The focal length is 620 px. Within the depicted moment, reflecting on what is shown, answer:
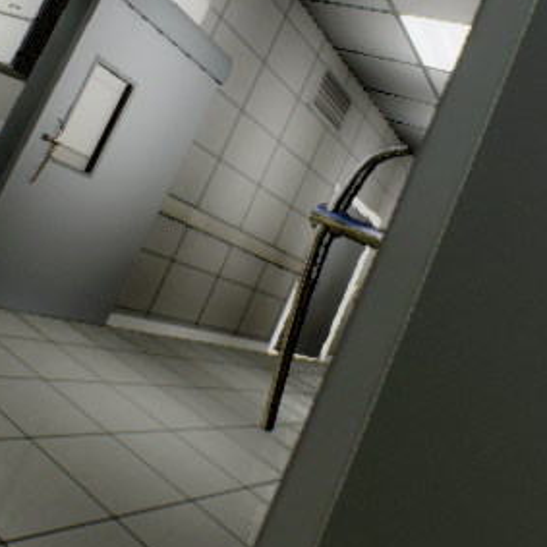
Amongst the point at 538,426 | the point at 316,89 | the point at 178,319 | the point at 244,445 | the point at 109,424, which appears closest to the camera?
the point at 538,426

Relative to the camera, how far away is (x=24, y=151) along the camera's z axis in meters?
3.57

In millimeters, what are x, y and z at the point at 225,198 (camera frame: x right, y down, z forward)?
(-462, -733, 5719)

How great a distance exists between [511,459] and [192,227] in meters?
4.83

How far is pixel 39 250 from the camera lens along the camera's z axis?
402cm

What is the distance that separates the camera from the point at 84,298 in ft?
15.0

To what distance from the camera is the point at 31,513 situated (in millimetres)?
2080

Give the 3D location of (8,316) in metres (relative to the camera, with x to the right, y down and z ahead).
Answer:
(-1.68, 0.24, 3.93)

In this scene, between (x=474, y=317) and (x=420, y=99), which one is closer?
(x=474, y=317)

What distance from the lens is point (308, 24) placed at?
571 centimetres

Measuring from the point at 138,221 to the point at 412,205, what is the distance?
4.15 meters

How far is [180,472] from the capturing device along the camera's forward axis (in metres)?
2.98

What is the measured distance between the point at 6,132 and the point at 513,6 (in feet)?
11.8

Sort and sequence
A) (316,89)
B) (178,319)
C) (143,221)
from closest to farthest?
(143,221) < (178,319) < (316,89)

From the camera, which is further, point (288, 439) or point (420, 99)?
point (420, 99)

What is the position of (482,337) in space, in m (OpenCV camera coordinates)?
(0.22, 0.06, 0.71)

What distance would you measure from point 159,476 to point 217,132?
3152 mm

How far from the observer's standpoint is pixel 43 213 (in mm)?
3907

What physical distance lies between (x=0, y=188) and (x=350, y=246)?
5754mm

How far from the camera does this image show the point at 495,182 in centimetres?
72

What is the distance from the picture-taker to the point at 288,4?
5.32 m

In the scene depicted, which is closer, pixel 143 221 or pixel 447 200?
pixel 447 200

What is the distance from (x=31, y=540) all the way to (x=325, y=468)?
5.01 ft
